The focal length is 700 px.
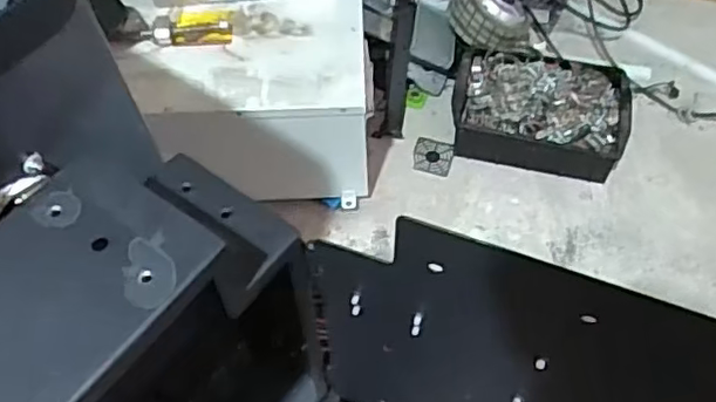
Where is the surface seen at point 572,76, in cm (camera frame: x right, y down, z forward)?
(30.9, -17.9, 99.7)

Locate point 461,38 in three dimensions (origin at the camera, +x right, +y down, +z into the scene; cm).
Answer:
(15.8, -24.8, 106.7)

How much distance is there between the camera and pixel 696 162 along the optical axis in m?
0.971

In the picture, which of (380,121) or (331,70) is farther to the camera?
(380,121)

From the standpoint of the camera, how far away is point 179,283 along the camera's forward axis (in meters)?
0.268

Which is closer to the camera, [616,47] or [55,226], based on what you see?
[55,226]

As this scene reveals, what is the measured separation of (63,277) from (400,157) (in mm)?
778

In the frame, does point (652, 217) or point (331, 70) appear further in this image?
point (652, 217)

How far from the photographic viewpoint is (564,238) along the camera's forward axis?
933 millimetres

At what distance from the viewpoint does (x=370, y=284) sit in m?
0.362

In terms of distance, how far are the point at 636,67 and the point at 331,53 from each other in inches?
19.82

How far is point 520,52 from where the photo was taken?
3.370 ft

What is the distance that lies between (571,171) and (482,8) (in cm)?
27.8

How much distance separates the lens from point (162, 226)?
28.3 cm

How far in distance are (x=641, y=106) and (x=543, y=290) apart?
0.835 meters

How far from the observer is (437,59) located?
107.8cm

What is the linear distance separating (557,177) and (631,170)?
0.105 metres

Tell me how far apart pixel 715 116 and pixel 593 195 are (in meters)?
0.228

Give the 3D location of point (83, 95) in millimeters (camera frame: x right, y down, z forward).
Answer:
(-156, -60, 410)

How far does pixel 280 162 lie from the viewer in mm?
894

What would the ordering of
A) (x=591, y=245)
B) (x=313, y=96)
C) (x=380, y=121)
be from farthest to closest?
(x=380, y=121) > (x=591, y=245) > (x=313, y=96)

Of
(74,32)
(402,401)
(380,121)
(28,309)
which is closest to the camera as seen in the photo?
(28,309)

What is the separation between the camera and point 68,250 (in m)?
0.278
